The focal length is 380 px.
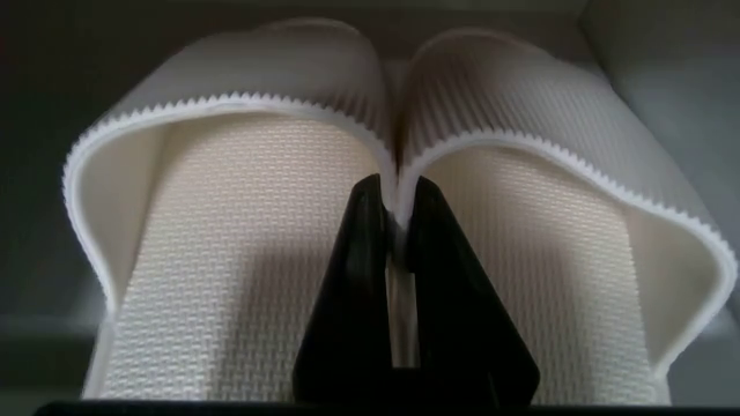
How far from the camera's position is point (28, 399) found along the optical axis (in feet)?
0.548

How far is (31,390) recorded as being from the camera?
0.169 m

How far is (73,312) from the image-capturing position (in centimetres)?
18.9

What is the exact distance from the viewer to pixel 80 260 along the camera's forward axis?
0.204 metres

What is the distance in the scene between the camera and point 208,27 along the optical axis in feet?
0.869

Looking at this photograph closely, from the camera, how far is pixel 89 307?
7.46 inches

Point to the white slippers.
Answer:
[231,266]
